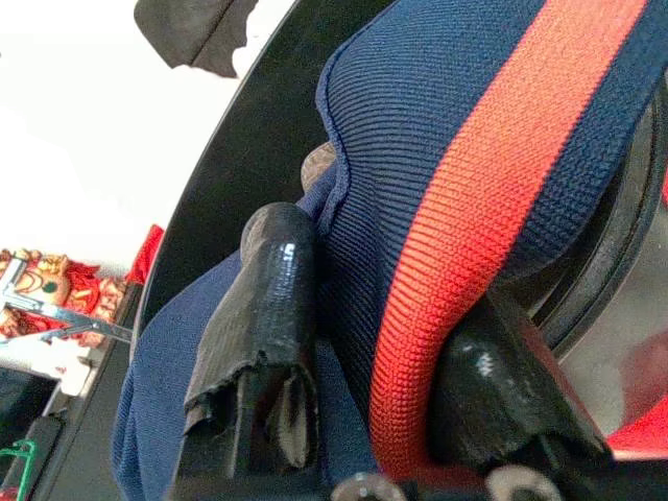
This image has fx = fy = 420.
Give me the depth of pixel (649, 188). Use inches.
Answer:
5.1 in
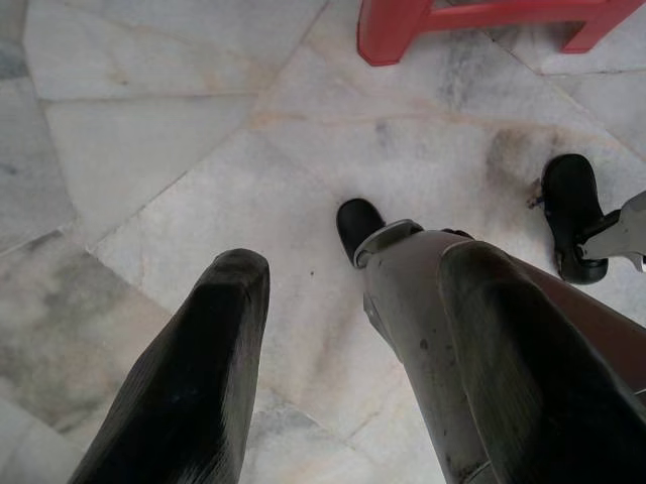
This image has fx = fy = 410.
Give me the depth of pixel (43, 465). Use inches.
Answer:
27.9 in
